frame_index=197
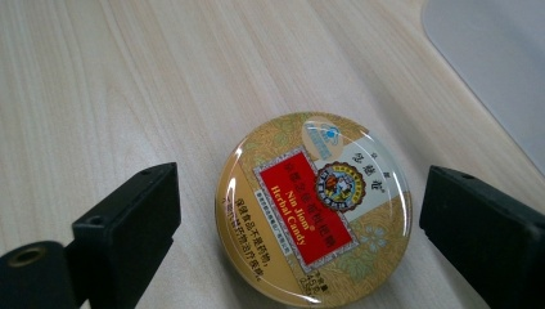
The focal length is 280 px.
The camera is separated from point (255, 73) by 146 millimetres.
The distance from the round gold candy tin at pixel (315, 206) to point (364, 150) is 28 millimetres.
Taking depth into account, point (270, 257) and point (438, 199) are 56 millimetres apart.
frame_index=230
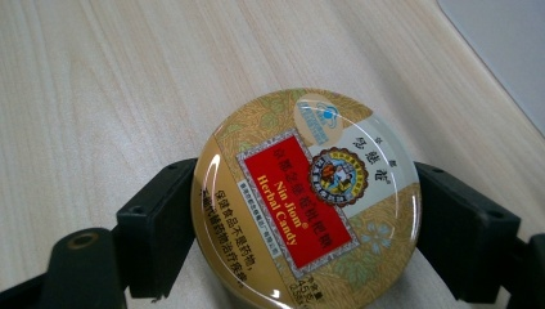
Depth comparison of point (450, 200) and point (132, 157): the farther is point (132, 157).
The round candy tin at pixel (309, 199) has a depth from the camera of 84 millimetres.
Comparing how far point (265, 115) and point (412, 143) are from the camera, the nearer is point (265, 115).
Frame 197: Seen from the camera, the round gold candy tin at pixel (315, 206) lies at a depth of 99 millimetres.
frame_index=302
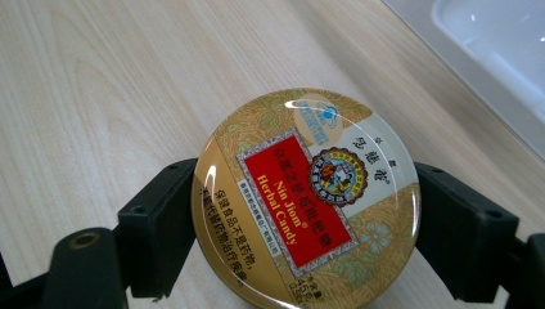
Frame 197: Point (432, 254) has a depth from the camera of 114 millimetres.
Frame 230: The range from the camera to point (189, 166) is 85 millimetres.
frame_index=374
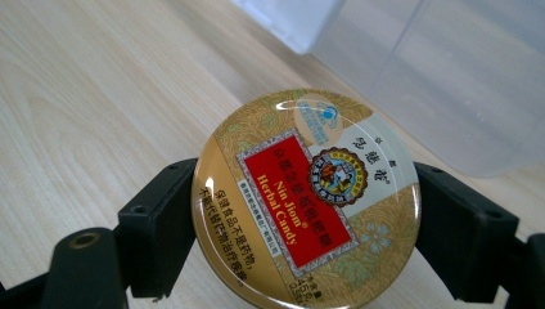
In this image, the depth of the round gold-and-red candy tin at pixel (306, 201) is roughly 78 millimetres.
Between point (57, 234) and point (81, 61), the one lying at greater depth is point (81, 61).
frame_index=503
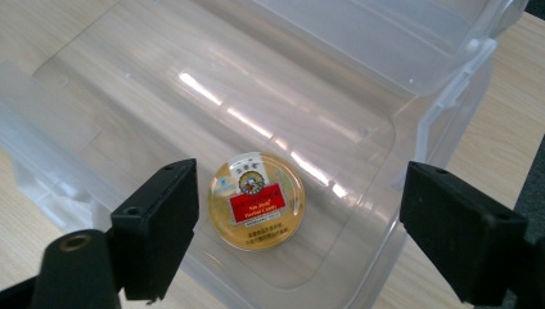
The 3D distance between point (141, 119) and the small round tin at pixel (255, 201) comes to 132 millimetres.
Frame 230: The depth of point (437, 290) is 98 millimetres.
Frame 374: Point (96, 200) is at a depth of 165 millimetres.
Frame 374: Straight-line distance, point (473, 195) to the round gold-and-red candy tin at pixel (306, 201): 43 millimetres.
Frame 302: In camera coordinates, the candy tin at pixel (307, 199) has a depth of 78 millimetres.
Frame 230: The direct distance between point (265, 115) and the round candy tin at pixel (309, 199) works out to 30 millimetres.
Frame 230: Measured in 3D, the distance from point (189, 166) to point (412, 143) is 86 millimetres.
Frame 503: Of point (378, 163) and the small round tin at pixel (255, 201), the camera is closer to the small round tin at pixel (255, 201).
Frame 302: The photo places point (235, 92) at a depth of 146 millimetres.
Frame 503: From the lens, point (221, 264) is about 209 millimetres away.
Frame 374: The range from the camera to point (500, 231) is 62 millimetres.
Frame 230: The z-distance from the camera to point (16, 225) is 108 millimetres.
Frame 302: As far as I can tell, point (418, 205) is 77 millimetres from the camera.
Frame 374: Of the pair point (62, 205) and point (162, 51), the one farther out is point (162, 51).
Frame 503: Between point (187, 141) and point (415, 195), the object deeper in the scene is point (187, 141).
